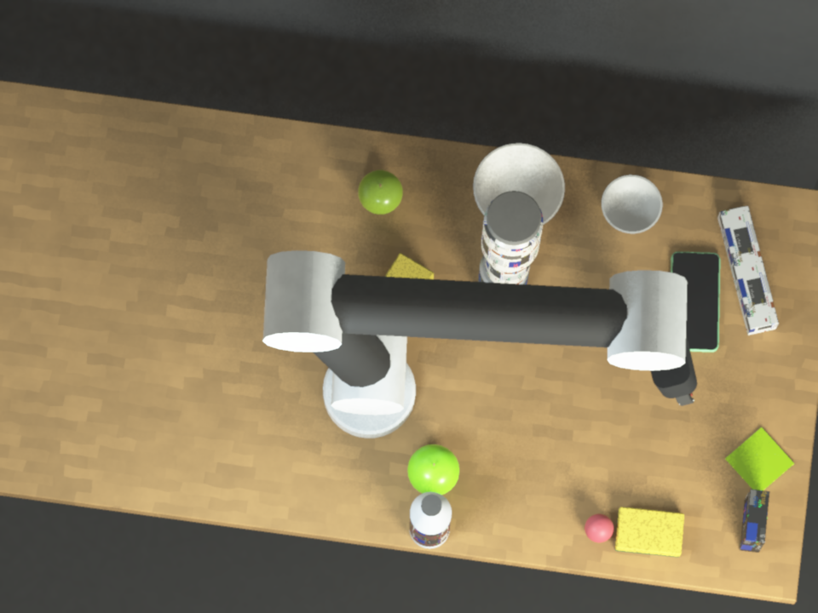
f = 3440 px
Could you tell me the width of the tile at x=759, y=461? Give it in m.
I'd put it at 0.07 meters.
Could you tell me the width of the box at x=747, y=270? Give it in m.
I'd put it at 0.05 meters.
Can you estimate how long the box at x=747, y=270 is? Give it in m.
I'd say 0.19 meters.
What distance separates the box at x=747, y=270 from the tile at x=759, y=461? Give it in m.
Best guess: 0.29 meters.
